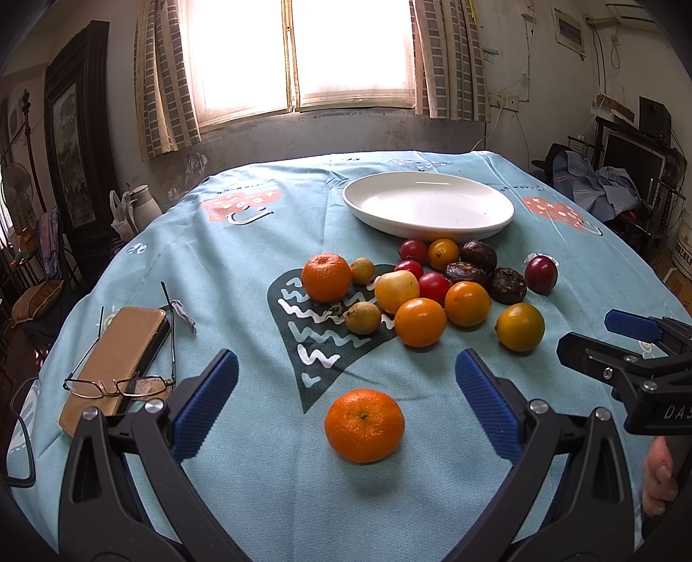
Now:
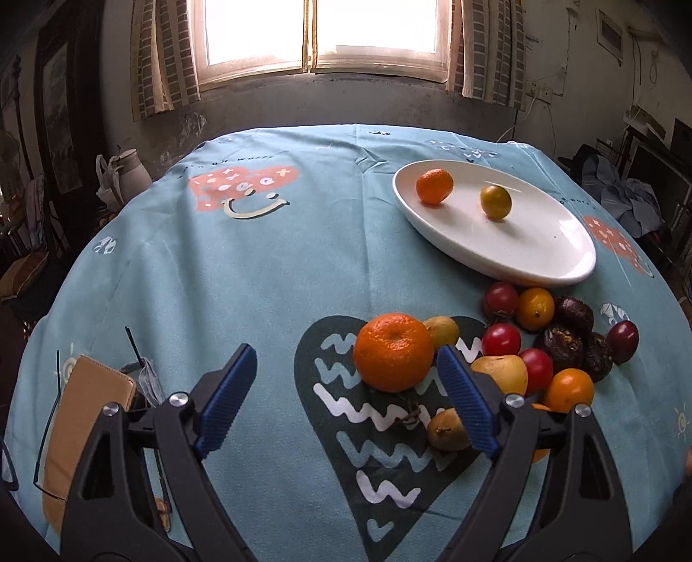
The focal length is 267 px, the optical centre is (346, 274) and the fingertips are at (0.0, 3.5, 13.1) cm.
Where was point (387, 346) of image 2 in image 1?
[317, 266]
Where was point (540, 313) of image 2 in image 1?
[440, 254]
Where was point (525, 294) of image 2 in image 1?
[432, 244]
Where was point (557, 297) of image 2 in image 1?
[461, 244]
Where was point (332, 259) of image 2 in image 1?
[300, 241]
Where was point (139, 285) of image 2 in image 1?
[169, 265]
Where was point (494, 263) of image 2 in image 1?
[406, 225]
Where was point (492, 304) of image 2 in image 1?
[403, 252]
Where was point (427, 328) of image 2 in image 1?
[351, 265]
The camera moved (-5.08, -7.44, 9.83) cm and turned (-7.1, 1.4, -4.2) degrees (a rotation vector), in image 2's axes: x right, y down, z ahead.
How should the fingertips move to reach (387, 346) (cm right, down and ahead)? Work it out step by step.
Same point in image 1: (317, 266)
Lens distortion: small
Corrected for the turn = (317, 266) rotated by (7.1, -1.4, 4.2) degrees = (312, 230)
Shift in y = 230 − 346 = -116 px
Pixels from centre = 230 − 274 = -44 px
Depth = (focal length × move down − pixels from centre × move ahead) ÷ shift = (267 × (-7.44) − (-44) × 9.83) ÷ (-116) = (-1986.48 − (-432.52)) ÷ (-116) = -1553.96 ÷ (-116) = 13.4 cm
Right of the camera ≈ 2.2 cm
Down from the camera ≈ 3.7 cm
From the fingertips = (right, down, depth) − fingertips = (2.2, 3.7, 13.4) − (0.0, 3.5, 13.1) = (2.2, 0.2, 0.3) cm
Between the fingers? maybe
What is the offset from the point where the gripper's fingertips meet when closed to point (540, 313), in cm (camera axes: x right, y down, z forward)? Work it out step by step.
Same point in image 1: (440, 254)
Lens distortion: too large to triangulate
Estimated depth ≈ 15.5 cm
Right of the camera ≈ 14.2 cm
Down from the camera ≈ 2.9 cm
From the fingertips = (right, down, depth) − fingertips = (14.2, 2.9, 15.5) − (0.0, 3.5, 13.1) = (14.2, -0.6, 2.4) cm
Between the fingers? no
